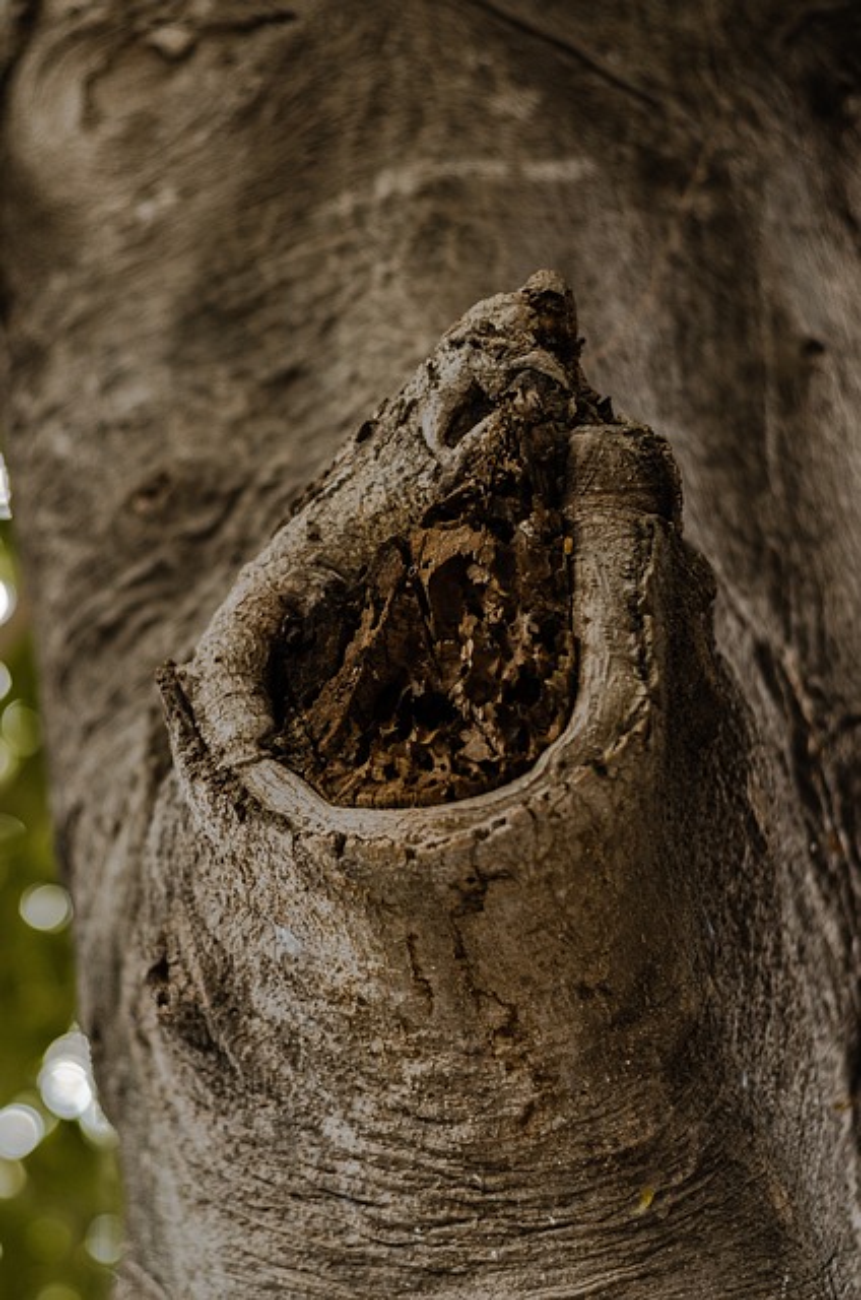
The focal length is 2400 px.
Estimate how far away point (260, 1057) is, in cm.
62.5
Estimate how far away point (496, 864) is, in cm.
54.1
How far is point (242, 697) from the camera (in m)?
0.60
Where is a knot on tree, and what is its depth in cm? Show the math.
Location: (439, 573)
Opposite edges: (277, 781), (573, 301)
Span in the image = √((573 - 277)² + (781 - 301)²) = 564 px
Real span ≈ 14.0 cm
Distance = focal length × real span / span in the image = 2400 × 14.0 / 564 = 59.6 cm
